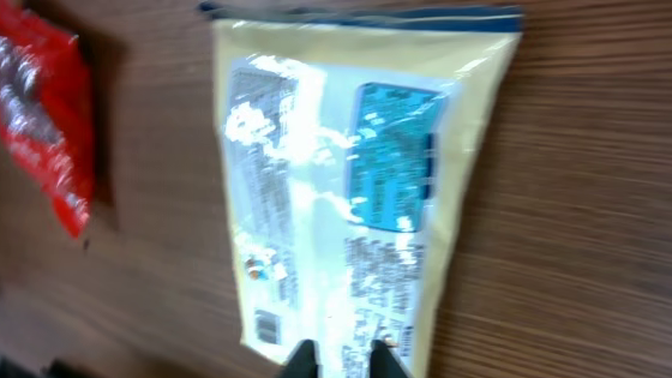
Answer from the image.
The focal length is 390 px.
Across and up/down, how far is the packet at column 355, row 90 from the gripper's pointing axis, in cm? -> Go 0.5 centimeters right and 5.1 centimeters up.
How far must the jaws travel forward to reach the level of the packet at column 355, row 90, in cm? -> The packet at column 355, row 90: 9.4 centimeters.
